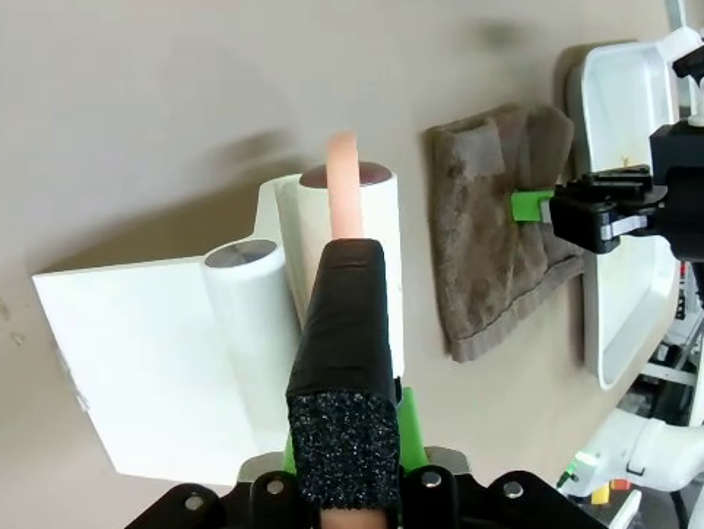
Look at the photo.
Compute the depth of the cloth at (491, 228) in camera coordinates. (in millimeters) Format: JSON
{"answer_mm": 370}

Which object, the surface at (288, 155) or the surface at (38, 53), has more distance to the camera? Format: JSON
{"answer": "surface at (288, 155)"}

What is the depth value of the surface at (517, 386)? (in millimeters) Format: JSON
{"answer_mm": 451}

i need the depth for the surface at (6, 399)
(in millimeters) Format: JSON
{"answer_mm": 185}

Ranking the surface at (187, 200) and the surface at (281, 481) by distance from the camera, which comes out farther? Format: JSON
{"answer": "surface at (187, 200)"}

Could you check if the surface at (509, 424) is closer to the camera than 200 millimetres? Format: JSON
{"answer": false}

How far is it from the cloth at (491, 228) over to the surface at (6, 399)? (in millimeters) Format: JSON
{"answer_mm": 317}

